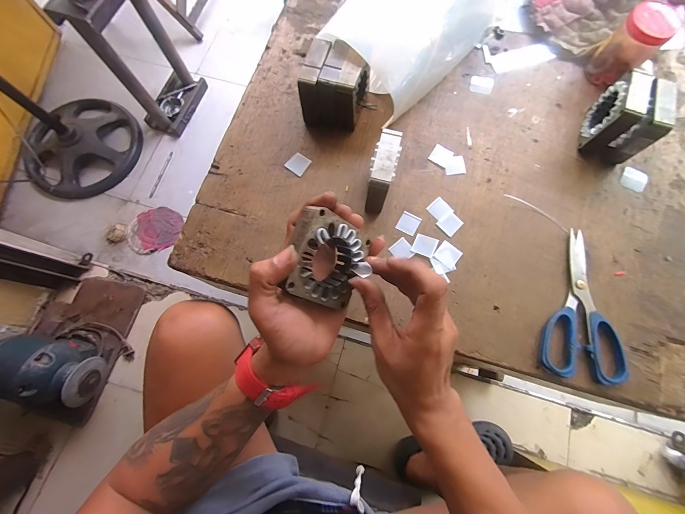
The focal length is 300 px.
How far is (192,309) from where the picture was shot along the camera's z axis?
37.7 cm

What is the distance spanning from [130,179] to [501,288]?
1.38 m

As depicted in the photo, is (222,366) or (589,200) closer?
(222,366)

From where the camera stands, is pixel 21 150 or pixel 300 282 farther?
pixel 21 150

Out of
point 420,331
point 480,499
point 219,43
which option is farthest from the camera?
point 219,43

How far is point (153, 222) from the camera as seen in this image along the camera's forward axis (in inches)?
43.89

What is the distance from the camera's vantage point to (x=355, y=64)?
0.37 meters

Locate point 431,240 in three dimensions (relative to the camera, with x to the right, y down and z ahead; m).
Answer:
(0.112, -0.021, 0.383)

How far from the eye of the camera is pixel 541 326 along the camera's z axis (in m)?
0.35

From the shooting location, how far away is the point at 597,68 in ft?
1.47

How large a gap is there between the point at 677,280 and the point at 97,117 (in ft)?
5.79

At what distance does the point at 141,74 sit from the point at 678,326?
1745mm

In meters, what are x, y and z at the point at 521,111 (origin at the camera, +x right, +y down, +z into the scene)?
(0.258, -0.210, 0.438)

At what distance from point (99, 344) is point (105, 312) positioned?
0.293ft

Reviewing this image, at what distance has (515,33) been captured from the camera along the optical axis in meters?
0.48

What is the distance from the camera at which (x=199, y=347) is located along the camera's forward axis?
14.20 inches

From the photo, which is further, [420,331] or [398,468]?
[398,468]

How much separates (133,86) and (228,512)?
1.29 m

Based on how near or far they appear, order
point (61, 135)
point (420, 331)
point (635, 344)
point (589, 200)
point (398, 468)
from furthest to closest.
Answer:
point (61, 135)
point (398, 468)
point (589, 200)
point (635, 344)
point (420, 331)

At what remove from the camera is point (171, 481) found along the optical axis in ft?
0.94

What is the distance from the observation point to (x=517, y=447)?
29.63 inches

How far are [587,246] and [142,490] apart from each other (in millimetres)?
557

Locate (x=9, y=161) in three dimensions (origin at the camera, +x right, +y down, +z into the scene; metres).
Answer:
(-1.285, -0.369, 1.169)
